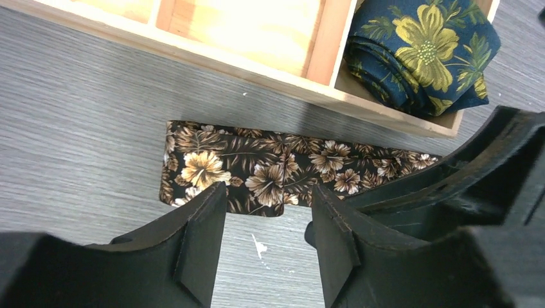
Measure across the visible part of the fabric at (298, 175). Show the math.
True size ≈ 5.7 cm
Edges: (295, 204), (303, 136)
Apparent size = √((303 - 295)² + (204 - 136)²) = 68 px
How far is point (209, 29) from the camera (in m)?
0.195
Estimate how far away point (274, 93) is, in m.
0.218
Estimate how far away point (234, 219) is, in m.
0.225
